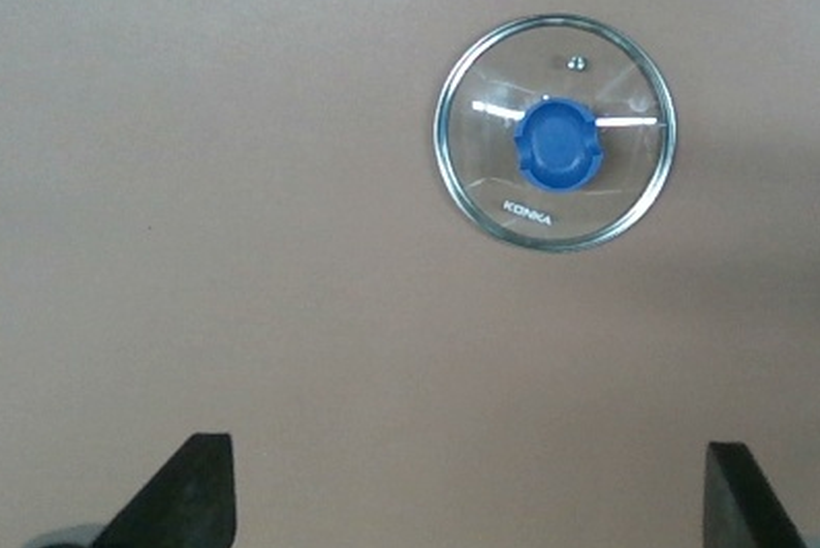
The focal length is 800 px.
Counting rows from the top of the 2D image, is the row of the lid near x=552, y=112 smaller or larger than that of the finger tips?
smaller
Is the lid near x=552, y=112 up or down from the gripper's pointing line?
up
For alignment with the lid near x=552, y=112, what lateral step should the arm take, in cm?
right by 3.0 cm
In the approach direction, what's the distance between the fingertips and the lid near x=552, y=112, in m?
0.370 m
